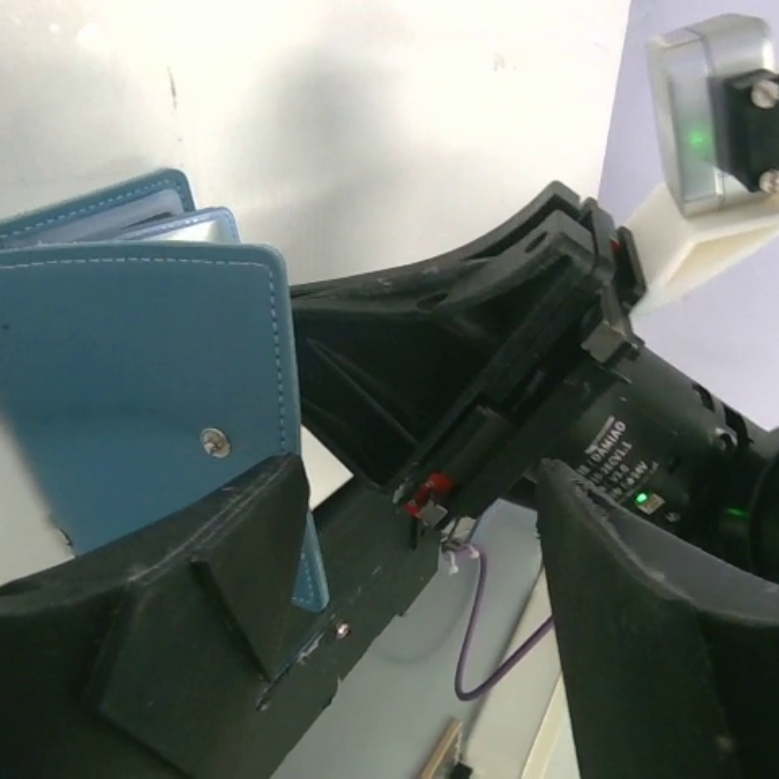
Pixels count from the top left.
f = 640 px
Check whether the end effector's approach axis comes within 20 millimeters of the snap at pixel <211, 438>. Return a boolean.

False

